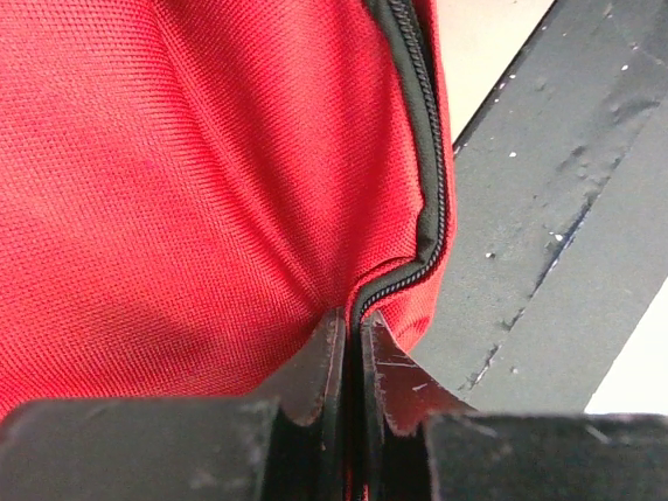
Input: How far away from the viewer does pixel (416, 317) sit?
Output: 14.5 cm, roughly.
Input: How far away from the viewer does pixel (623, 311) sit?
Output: 19.4 cm, roughly.
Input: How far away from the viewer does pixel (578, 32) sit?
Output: 18.6 cm, roughly.
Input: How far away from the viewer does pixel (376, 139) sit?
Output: 13.1 cm, roughly.
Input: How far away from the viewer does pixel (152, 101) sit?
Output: 12.2 cm, roughly.
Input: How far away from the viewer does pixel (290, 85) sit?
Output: 12.9 cm, roughly.
